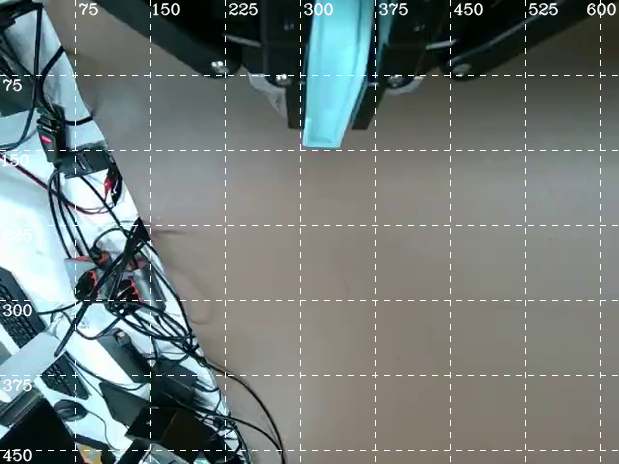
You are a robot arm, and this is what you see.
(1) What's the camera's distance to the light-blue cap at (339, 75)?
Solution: 12.0 cm.
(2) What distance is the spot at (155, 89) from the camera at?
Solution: 41.2 cm.
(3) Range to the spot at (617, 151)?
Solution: 29.7 cm.
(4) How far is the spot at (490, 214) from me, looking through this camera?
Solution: 35.9 cm.
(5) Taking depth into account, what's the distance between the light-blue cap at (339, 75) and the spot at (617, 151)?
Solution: 29.6 cm.
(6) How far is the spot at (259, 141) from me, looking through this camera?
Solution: 40.3 cm.
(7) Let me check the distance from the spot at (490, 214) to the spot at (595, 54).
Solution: 14.7 cm.
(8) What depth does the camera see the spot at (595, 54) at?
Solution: 27.0 cm.
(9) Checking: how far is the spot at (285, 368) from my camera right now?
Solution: 60.8 cm.
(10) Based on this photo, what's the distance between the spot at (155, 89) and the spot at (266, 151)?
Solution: 14.2 cm.
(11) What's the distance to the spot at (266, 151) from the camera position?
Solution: 40.6 cm.
